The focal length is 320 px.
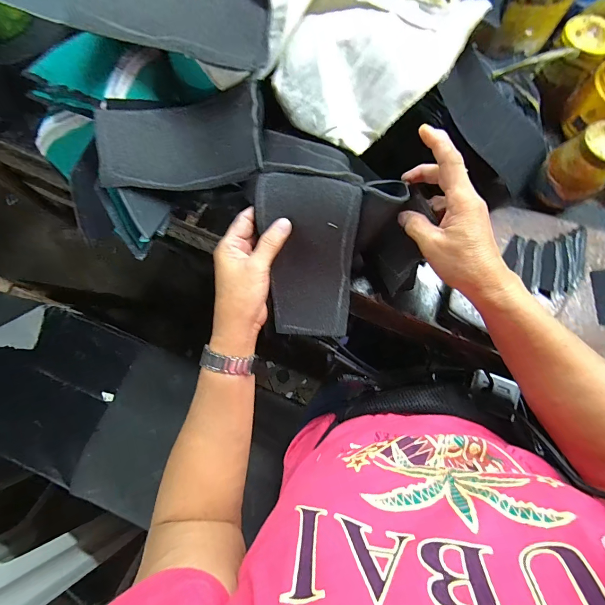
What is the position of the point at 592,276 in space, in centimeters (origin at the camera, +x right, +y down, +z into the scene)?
(34.4, -3.1, 38.3)

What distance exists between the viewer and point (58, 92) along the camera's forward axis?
36.3 cm

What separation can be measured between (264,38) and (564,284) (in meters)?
0.421

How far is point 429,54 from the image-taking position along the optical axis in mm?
298

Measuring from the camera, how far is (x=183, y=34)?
31.4 centimetres

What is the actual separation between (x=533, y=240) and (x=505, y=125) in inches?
5.54

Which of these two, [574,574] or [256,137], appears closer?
[574,574]

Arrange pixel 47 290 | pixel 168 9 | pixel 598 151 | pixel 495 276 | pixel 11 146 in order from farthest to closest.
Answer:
pixel 47 290, pixel 11 146, pixel 598 151, pixel 168 9, pixel 495 276

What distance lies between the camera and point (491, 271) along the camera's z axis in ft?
0.915

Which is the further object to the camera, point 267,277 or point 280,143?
point 280,143

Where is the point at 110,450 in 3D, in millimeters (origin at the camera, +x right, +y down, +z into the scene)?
(-318, 246, 536)

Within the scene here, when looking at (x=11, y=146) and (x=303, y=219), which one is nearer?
(x=303, y=219)

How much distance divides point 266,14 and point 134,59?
0.145 m

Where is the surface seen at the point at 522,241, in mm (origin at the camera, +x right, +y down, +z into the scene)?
(268, -75, 394)

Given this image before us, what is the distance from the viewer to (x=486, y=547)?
17.9cm

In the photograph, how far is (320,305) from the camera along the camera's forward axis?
36.9 cm

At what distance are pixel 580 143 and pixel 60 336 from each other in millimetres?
835

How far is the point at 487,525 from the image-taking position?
189mm

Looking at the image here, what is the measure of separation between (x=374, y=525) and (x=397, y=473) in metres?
0.046

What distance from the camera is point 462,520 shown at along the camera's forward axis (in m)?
0.191

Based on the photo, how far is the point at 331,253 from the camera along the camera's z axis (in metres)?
0.345

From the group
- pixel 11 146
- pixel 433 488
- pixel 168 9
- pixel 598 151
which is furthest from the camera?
pixel 11 146

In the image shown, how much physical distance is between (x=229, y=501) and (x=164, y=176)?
34.4 cm
